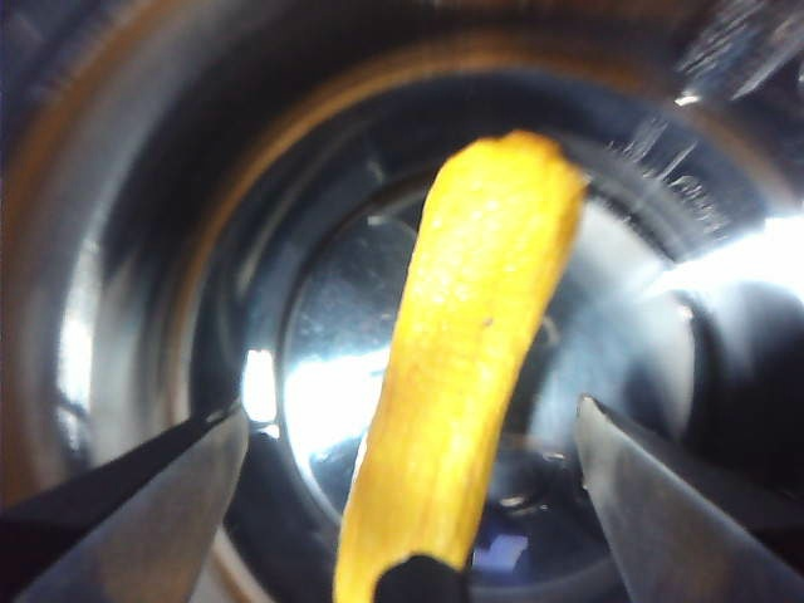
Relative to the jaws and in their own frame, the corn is 1.4cm to the right, 1.3cm up and 0.3cm back.
